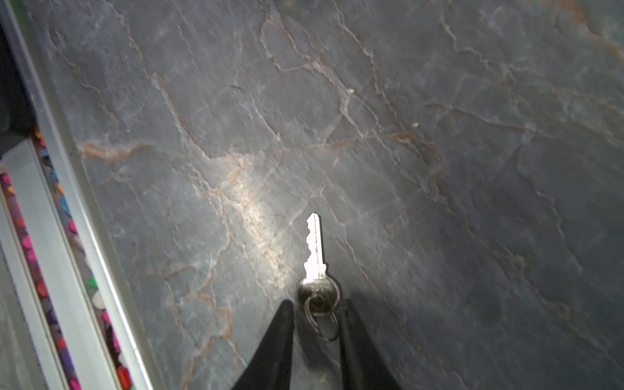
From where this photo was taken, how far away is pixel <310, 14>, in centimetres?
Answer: 11.2 cm
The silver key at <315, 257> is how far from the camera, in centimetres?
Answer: 10.4 cm
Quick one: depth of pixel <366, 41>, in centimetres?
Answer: 10.8 cm
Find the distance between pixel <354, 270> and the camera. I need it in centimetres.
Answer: 10.1 cm
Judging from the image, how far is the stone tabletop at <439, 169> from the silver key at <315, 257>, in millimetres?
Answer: 68 mm
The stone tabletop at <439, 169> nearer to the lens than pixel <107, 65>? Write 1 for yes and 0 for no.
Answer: 1
